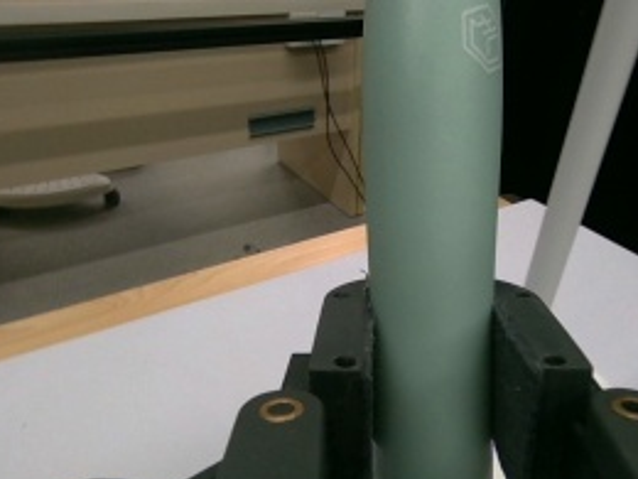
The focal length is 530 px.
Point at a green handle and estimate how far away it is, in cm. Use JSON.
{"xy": [430, 246], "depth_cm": 8.6}
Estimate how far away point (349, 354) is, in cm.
7.7
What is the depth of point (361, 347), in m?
0.079
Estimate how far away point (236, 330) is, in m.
0.458
